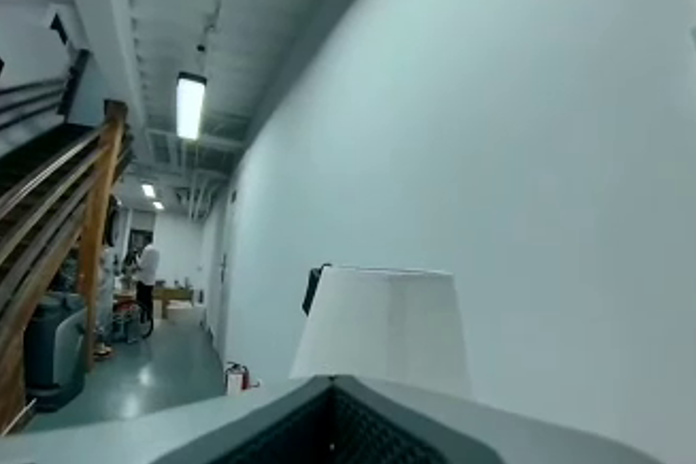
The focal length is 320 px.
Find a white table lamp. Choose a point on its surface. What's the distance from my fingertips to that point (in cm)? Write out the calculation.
Where the fingertips would meet: pixel (311, 364), depth ≈ 10.7 cm
White table lamp: pixel (377, 326), depth ≈ 26.2 cm
Forward = object depth − fingertip depth = 26.2 − 10.7 = 15.5 cm
Right of the fingertips ≈ 4.6 cm
Down from the fingertips ≈ 4.2 cm
Straight-line distance = √(forward² + right² + down²) = √(15.5² + 4.6² + 4.2²) = 16.7 cm
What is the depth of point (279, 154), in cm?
184.7
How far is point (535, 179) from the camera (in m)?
0.426
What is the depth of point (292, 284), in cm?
131.3
